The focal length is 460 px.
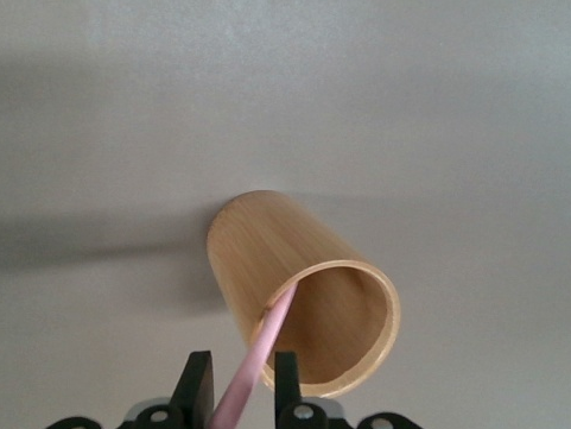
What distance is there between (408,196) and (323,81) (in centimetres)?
11.9

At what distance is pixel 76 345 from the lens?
320 millimetres

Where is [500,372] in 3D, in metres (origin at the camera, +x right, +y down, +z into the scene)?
(0.221, 0.163, 0.477)

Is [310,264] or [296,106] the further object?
[296,106]

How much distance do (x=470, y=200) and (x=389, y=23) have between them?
0.164 meters

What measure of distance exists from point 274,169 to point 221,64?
0.079 meters

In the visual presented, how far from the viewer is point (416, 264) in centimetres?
39.4

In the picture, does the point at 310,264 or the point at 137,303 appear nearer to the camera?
the point at 310,264

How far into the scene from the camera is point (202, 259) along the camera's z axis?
1.080 feet

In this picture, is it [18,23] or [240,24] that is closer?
[18,23]

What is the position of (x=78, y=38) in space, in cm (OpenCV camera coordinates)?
(-11.9, -10.1, 25.8)

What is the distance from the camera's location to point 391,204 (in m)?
0.366

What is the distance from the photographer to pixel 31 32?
0.820ft

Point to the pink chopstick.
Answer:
(251, 368)

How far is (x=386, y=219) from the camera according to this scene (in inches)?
14.51

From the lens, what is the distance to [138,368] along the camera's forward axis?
34.2 cm

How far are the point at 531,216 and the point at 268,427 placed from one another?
0.987 ft

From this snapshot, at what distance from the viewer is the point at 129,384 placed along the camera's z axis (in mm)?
344
